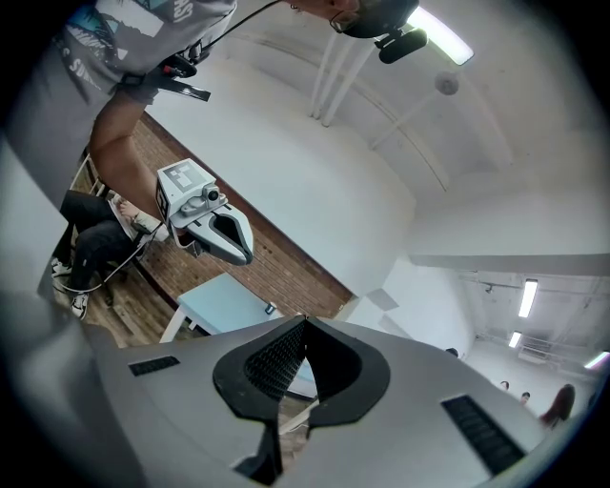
**Question:** Distance from camera to the spot at (396,156) minus distance to the table at (220,306): what is it?
A) 1.099 metres
B) 2.546 metres
C) 1.673 metres
D) 0.723 metres
**Answer:** D

**Question:** The spot at (213,233) is less than 0.35 metres from camera, true?
A) No
B) Yes
**Answer:** B

**Question:** What's the z-distance of the spot at (209,188) from the camera?
A) 0.184 metres
B) 0.127 metres
**Answer:** A

**Question:** Given the spot at (245,260) and the spot at (293,122), return the one closer to the camera.
A) the spot at (245,260)
B) the spot at (293,122)
**Answer:** A

